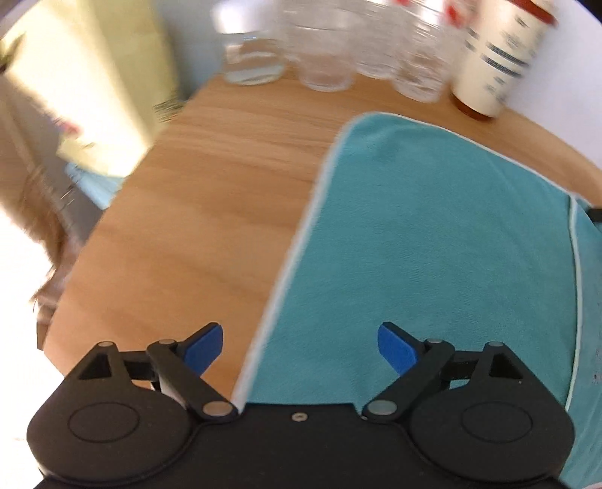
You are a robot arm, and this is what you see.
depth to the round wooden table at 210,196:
0.236 metres.
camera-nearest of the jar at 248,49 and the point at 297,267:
The point at 297,267.
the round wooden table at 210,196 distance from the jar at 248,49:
0.168 metres.
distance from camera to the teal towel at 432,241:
0.204 metres.
